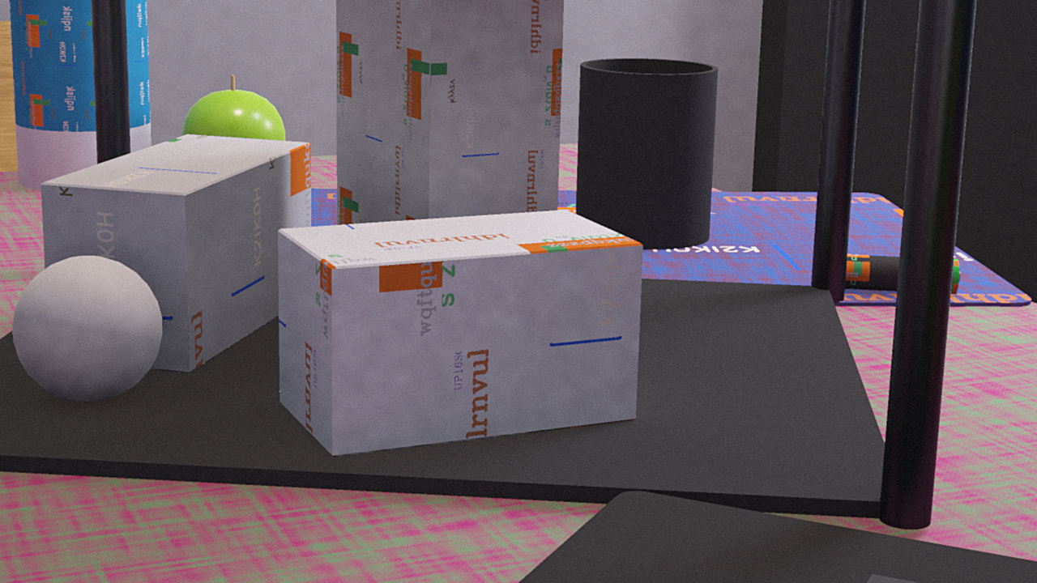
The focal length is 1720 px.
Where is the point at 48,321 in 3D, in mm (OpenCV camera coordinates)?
(-176, 11, 644)

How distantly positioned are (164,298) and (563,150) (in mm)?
659

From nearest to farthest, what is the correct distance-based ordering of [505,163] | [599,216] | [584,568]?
[584,568] < [505,163] < [599,216]

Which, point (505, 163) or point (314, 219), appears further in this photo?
point (314, 219)

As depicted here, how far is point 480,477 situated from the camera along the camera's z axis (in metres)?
0.60

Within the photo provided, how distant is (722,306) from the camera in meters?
0.84

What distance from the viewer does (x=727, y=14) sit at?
3636 millimetres

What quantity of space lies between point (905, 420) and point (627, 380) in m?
0.12

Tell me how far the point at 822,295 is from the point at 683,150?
5.90 inches

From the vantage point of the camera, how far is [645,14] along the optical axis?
12.136ft

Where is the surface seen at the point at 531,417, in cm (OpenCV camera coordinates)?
(0.5, 4.7, 64.7)

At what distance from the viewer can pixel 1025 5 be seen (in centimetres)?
318.5

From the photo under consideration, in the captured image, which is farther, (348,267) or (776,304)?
(776,304)

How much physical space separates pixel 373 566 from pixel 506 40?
26.8 centimetres

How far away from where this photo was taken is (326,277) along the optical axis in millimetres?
606

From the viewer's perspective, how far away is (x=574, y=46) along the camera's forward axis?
148.46 inches

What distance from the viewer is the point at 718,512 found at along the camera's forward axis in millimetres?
565
